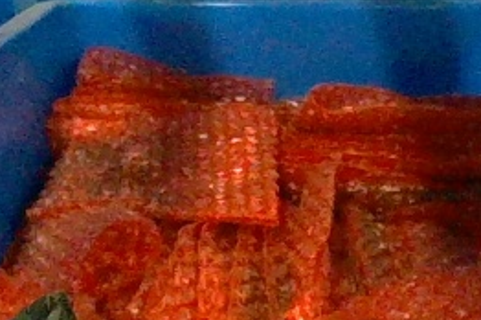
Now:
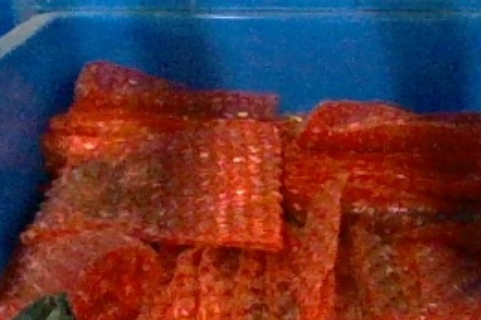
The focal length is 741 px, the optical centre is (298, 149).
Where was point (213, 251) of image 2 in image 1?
[213, 225]
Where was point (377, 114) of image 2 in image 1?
[370, 97]
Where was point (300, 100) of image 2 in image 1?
[296, 84]
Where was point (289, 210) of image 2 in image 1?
[285, 188]
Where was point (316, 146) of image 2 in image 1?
[311, 128]
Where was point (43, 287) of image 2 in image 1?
[49, 262]
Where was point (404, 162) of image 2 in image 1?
[396, 143]
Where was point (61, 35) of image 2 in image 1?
[62, 22]
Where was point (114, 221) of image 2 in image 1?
[116, 198]
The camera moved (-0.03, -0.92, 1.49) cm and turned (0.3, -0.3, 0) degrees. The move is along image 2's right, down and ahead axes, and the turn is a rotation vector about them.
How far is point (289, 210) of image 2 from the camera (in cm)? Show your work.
In image 1: (285, 188)
Lens distortion: small
Without the rotation = (285, 188) rotated by (-0.3, 0.3, 0) degrees = (289, 192)
Shift in y = 192 - 210 = -18 px
Pixels from centre = 192 - 149 = 43 px
Depth = (focal length * move down - pixels from centre * move ahead) / shift = (741 * (-0.92) - 43 * 1.49) / (-18) = (-681.72 - 64.07) / (-18) = -745.79 / (-18) = 41.4 cm
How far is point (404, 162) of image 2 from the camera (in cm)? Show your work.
In image 1: (396, 143)
Lens distortion: small
Without the rotation = (396, 143) rotated by (-0.3, 0.3, 0) degrees = (400, 147)
Shift in y = 147 - 162 = -15 px
Pixels from centre = 147 - 149 = -2 px
Depth = (focal length * move down - pixels from centre * move ahead) / shift = (741 * (-0.92) - (-2) * 1.49) / (-15) = (-681.72 - (-2.98)) / (-15) = -678.74 / (-15) = 45.2 cm
